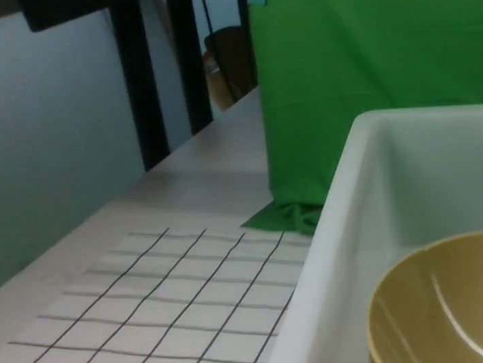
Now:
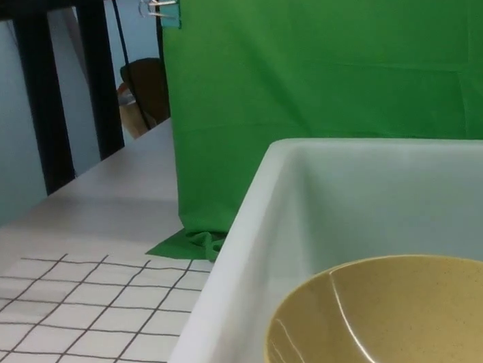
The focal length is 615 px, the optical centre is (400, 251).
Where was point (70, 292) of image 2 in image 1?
[174, 266]
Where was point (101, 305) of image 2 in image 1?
[203, 278]
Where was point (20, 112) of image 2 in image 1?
[117, 90]
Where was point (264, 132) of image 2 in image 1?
[349, 104]
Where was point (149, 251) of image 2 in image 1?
[244, 224]
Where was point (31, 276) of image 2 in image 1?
[138, 251]
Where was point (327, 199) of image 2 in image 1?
[412, 171]
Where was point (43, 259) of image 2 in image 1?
[147, 234]
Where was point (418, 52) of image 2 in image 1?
out of view
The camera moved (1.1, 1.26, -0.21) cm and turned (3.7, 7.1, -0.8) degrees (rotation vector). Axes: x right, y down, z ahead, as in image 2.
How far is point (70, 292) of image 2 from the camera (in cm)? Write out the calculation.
Match in image 1: (174, 266)
Lens distortion: small
Without the rotation = (174, 266) rotated by (-3.7, -7.1, 0.8) degrees = (81, 304)
Shift in y = 304 - 292 = 12 px
Pixels from centre = 304 - 251 = 53 px
Depth = (focal length * move down - pixels from centre * move ahead) / shift = (615 * 1.26 - 53 * (-0.21)) / 12 = (774.9 - (-11.13)) / 12 = 786.03 / 12 = 65.5 cm
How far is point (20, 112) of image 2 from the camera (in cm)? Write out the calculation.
Match in image 1: (117, 90)
Lens distortion: small
Without the rotation = (117, 90) rotated by (-3.7, -7.1, 0.8) degrees = (26, 118)
Shift in x = 26 - 20 = 6 px, too small to triangulate
Depth ~ 114.8 cm
